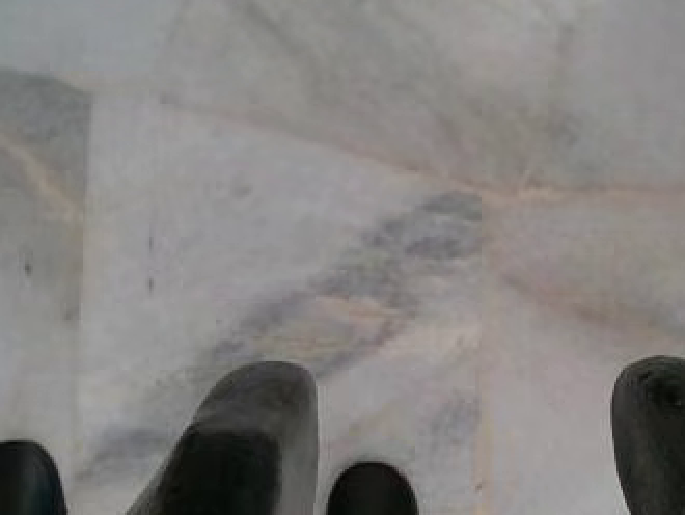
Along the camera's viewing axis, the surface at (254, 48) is 68.6 cm out.
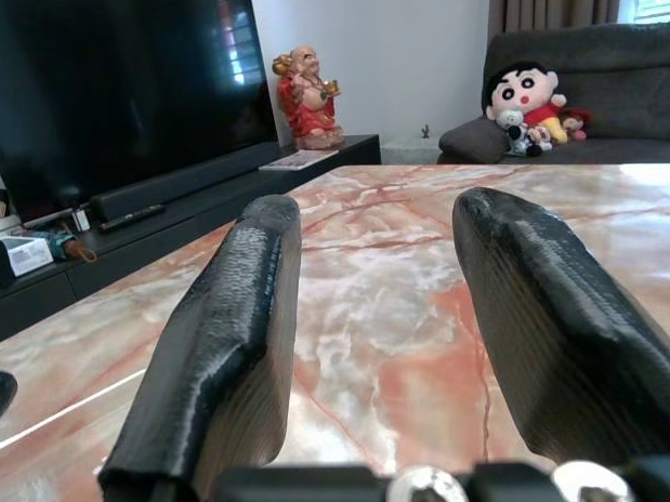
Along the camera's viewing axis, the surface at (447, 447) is 20.2 cm out.
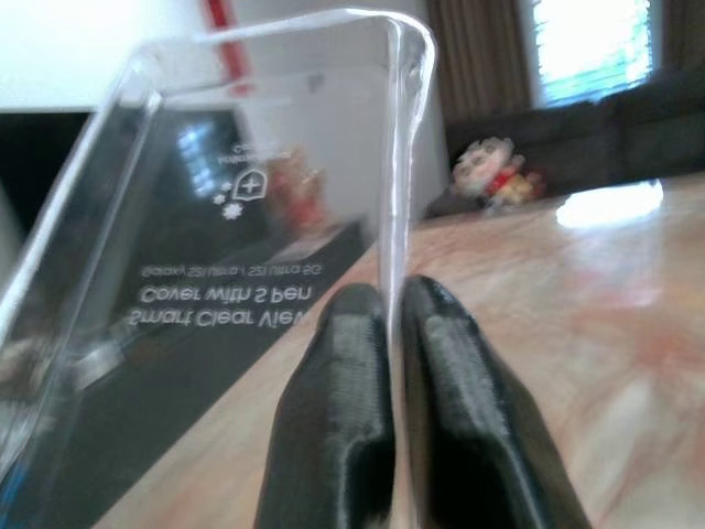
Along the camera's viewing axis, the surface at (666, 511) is 21.6 cm out.
